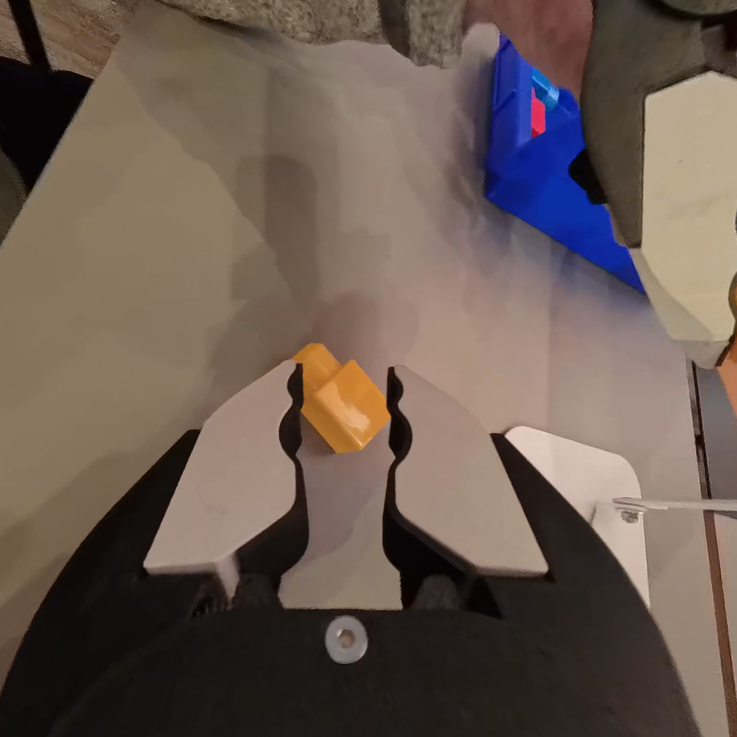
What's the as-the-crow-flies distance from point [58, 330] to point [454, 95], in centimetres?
36.9 centimetres.

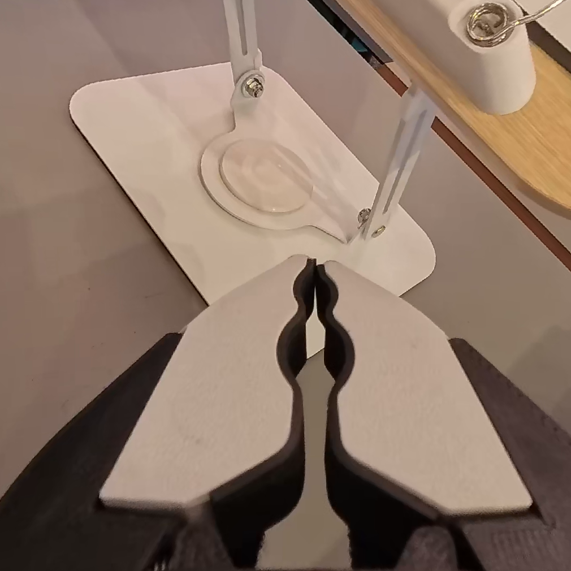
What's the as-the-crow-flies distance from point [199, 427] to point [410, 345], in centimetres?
4.5 centimetres.

